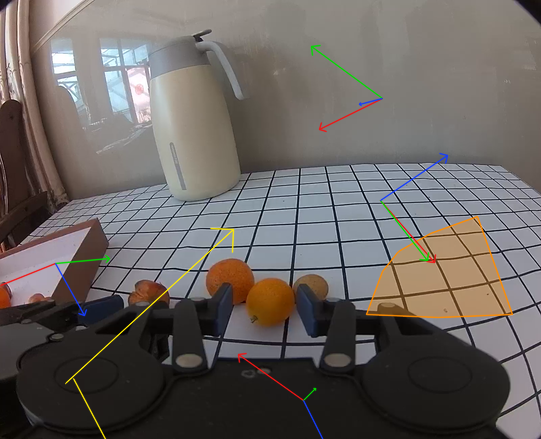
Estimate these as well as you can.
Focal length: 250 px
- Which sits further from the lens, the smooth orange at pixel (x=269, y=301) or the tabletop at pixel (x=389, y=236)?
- The tabletop
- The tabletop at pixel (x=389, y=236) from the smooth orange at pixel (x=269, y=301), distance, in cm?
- Roughly 15.8 cm
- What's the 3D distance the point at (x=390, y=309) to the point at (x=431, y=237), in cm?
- Roughly 20.1 cm
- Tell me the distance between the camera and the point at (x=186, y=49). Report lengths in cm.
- Roughly 29.3 cm
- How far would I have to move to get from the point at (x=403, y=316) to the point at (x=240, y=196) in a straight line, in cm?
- Roughly 33.8 cm
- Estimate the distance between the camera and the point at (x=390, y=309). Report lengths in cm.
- Roughly 8.2 cm
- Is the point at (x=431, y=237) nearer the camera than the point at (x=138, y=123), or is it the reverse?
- The point at (x=431, y=237)
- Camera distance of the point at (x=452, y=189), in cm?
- Roughly 31.1 cm
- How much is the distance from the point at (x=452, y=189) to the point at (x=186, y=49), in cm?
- Roughly 45.7 cm
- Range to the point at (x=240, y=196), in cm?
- Roughly 39.2 cm
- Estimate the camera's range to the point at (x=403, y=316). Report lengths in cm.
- Roughly 7.7 cm
